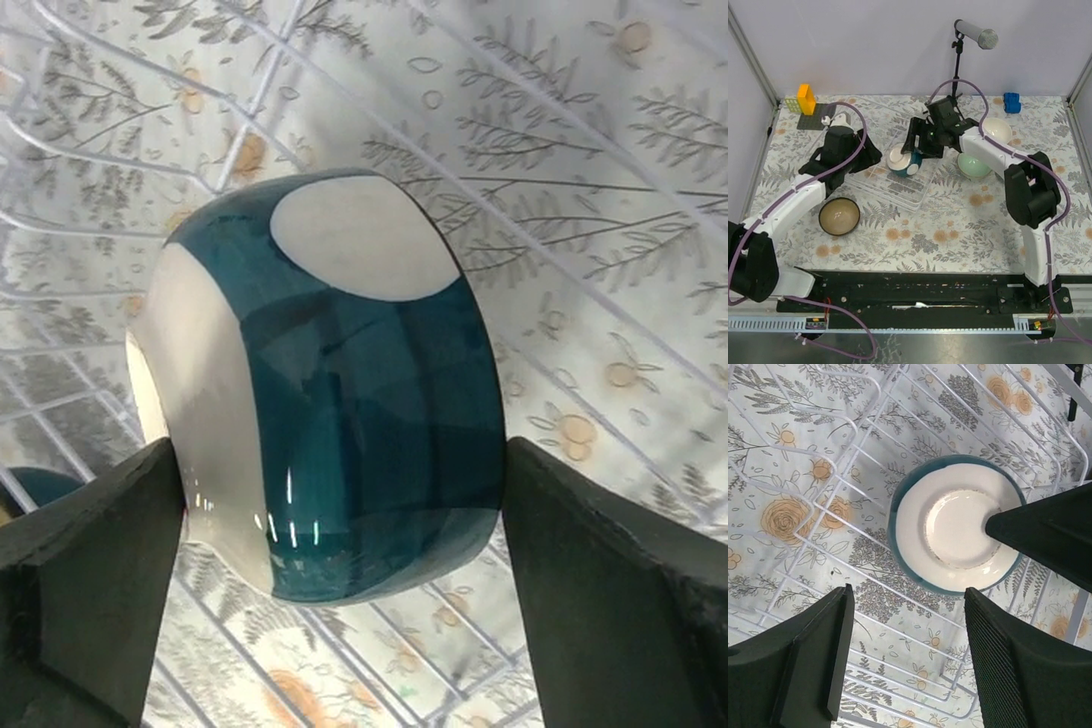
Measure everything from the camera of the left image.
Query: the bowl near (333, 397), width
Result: about 71 mm
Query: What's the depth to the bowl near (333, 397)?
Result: about 124 mm
